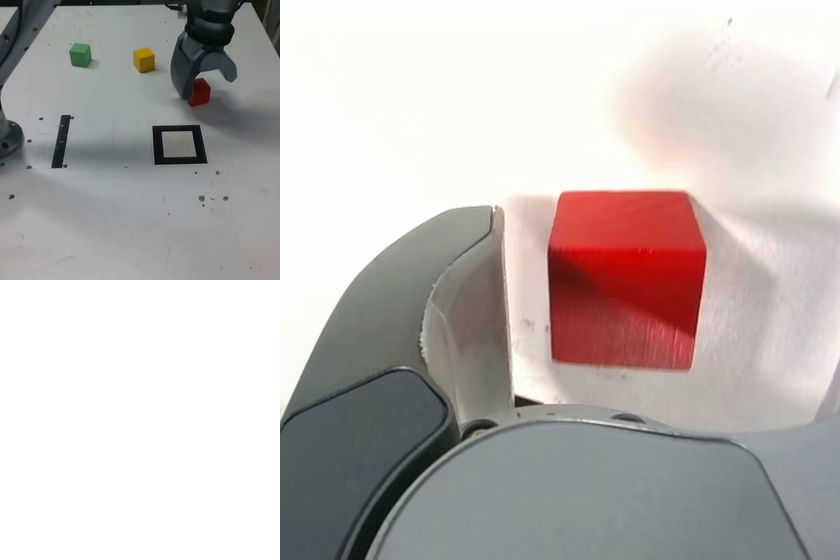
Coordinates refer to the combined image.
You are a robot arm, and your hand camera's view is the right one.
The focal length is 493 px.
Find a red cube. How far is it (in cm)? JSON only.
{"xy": [626, 276], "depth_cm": 11.7}
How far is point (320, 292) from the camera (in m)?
0.21
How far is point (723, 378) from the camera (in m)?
0.19
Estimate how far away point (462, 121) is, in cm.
15.8
